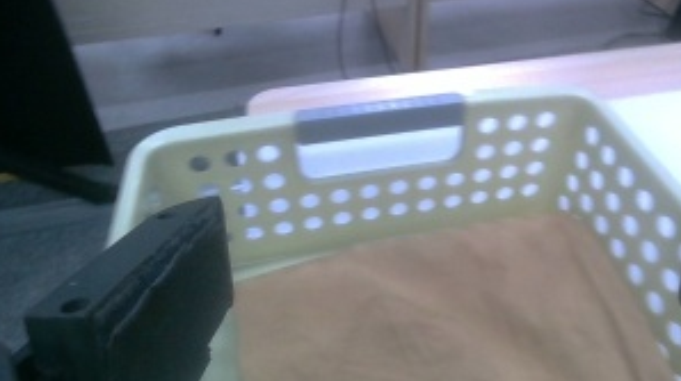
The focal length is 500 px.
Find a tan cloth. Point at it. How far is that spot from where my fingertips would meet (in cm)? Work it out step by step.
Where the fingertips would meet: pixel (447, 217), depth ≈ 11.4 cm
Tan cloth: pixel (453, 343), depth ≈ 20.6 cm
Ahead = object depth - fingertip depth = 20.6 - 11.4 = 9.2 cm
Right of the fingertips ≈ 1.1 cm
Down from the fingertips ≈ 5.9 cm
Distance = sqrt(ahead^2 + right^2 + down^2) = sqrt(9.2^2 + 1.1^2 + 5.9^2) = 11.0 cm
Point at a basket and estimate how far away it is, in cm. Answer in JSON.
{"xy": [341, 176], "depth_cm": 24.1}
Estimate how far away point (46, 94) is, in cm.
100.9
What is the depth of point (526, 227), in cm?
25.0
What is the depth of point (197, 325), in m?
0.08
